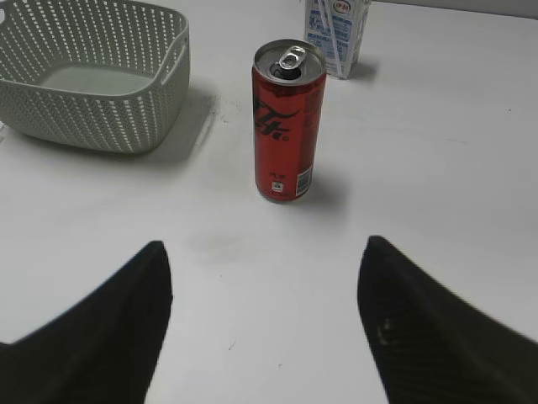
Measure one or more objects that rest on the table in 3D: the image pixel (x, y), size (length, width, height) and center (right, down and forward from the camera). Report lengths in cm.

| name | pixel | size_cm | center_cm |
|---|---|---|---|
| red soda can | [289, 76] | [5.0, 4.6, 14.6] | [1.5, -5.6, 34.6] |

